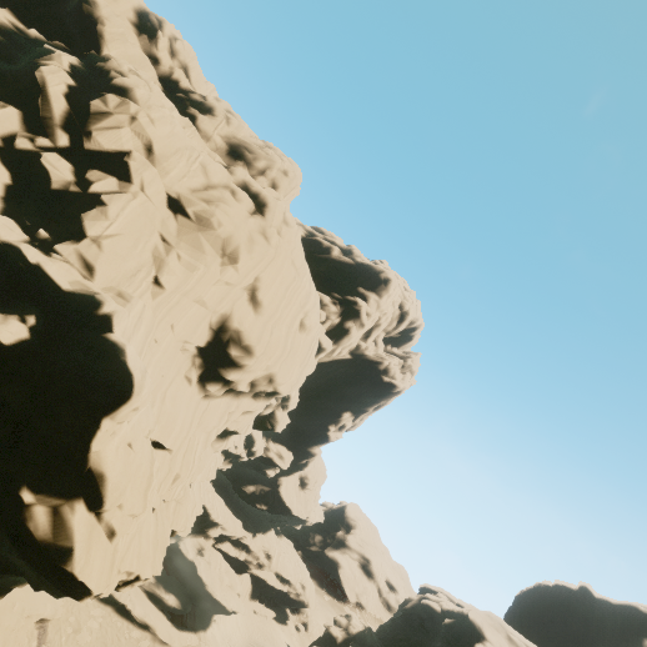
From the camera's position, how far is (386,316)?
168ft

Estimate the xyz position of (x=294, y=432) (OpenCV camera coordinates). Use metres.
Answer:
(-4.09, 15.75, 56.32)

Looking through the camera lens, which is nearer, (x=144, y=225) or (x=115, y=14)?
(x=144, y=225)

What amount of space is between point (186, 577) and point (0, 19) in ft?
157

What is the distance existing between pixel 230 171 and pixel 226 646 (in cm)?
4600

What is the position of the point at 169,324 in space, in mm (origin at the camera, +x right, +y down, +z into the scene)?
(-6867, 91, 18232)

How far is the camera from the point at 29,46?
24.0 metres

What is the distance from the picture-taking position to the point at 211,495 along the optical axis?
43146 millimetres

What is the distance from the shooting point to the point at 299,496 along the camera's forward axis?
62.4m

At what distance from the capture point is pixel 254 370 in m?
23.4

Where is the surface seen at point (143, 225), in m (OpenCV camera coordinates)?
(-7.66, -4.11, 17.72)

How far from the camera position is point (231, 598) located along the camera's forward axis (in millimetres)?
40680

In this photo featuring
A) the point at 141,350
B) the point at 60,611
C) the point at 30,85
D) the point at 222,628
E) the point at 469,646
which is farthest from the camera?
the point at 222,628

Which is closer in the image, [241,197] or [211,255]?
[211,255]

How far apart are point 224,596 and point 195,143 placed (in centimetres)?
4227

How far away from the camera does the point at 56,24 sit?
29087 millimetres

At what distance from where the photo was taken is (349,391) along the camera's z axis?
54.6 meters

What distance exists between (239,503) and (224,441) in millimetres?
42099

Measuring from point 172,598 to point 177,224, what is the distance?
124ft

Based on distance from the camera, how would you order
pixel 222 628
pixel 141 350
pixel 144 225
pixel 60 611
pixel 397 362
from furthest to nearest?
pixel 397 362 → pixel 222 628 → pixel 60 611 → pixel 144 225 → pixel 141 350

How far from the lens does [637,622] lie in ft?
147

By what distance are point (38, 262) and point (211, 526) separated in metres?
41.5

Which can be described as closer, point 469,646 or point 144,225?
point 144,225
